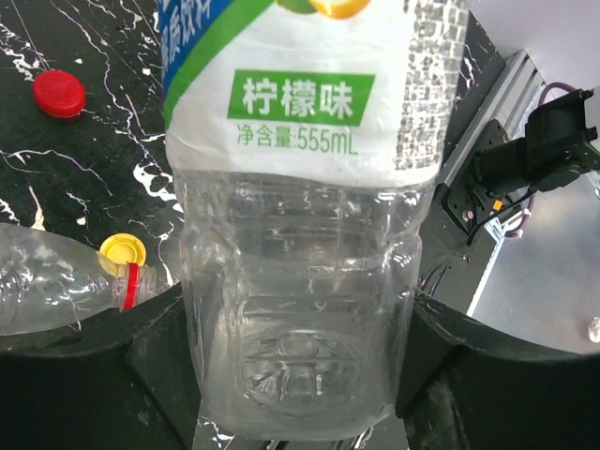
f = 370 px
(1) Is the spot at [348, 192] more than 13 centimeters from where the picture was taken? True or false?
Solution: false
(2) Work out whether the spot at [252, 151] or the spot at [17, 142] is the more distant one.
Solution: The spot at [17, 142] is deeper.
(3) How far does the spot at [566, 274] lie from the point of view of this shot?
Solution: Close to 58.1 centimeters.
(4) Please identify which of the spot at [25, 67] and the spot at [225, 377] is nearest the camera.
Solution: Closer: the spot at [225, 377]
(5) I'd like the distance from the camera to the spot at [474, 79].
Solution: 55.9 centimeters, roughly.
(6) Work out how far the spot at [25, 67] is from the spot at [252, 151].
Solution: About 29.0 centimeters apart.
